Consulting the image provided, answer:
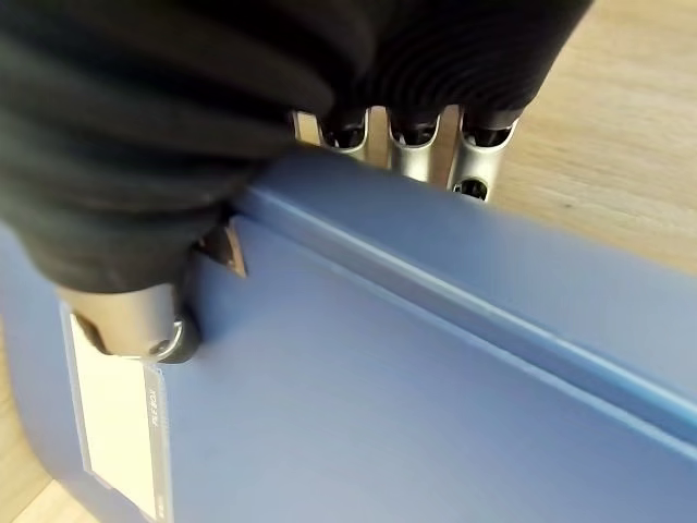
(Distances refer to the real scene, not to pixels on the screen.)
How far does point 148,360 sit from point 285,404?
0.039 m

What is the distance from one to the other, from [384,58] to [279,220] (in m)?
0.038

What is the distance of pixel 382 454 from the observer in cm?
8.4

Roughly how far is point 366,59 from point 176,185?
0.040 metres

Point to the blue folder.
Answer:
[414, 372]

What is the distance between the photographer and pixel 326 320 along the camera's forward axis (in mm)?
78

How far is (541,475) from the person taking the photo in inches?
2.65

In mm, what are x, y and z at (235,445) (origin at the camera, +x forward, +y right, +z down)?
(111, -30, 54)

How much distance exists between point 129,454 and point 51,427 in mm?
71

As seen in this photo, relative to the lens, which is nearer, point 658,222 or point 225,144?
point 225,144

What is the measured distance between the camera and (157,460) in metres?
0.141

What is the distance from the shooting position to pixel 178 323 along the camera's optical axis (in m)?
0.092

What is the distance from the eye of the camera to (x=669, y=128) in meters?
0.120

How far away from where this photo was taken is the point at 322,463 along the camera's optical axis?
0.095 metres

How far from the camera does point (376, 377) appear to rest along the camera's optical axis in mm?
77

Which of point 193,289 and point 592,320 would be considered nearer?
point 592,320

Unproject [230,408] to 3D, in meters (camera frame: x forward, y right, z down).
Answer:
(0.106, -0.030, 0.040)

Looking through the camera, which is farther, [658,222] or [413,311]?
[658,222]
